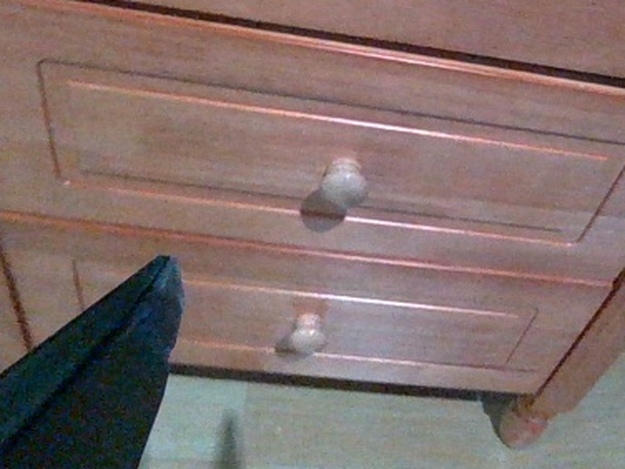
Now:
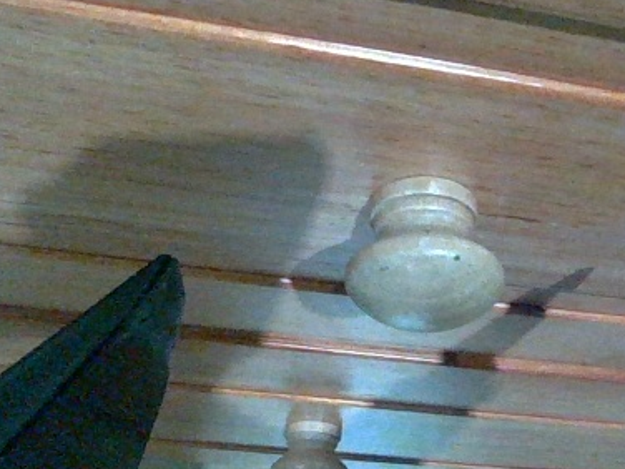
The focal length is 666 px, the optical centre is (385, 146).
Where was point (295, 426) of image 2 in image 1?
[306, 315]
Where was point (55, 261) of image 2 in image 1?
[226, 203]
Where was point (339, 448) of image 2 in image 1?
[329, 339]
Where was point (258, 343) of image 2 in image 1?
[293, 251]
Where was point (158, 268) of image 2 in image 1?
on the gripper
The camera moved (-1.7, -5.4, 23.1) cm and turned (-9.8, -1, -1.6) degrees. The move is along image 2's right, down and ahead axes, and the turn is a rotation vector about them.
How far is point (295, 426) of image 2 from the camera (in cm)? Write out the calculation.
Same point in image 1: (306, 315)
Lens distortion: small
Corrected for the turn = (306, 315) rotated by (9.8, 1, 1.6) degrees = (317, 195)
Disparity in y = 195 - 426 = -231 px
Pixels from centre = 195 - 146 = 49 px
Depth = (focal length * move down - pixels from centre * move ahead) / disparity = (666 * (-5.4) - 49 * 23.1) / (-231) = (-3596.4 - 1131.9) / (-231) = -4728.3 / (-231) = 20.5 cm
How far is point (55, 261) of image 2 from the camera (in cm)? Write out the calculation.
Same point in image 1: (226, 203)
Lens distortion: small
Corrected for the turn = (226, 203) rotated by (9.8, 1, 1.6) degrees = (238, 85)
Disparity in x = 238 - 55 = 183 px
Pixels from centre = 238 - 385 = -147 px
Depth = (focal length * move right - pixels from centre * move ahead) / disparity = (666 * (-1.7) - (-147) * 23.1) / 183 = (-1132.2 - (-3395.7)) / 183 = 2263.5 / 183 = 12.4 cm
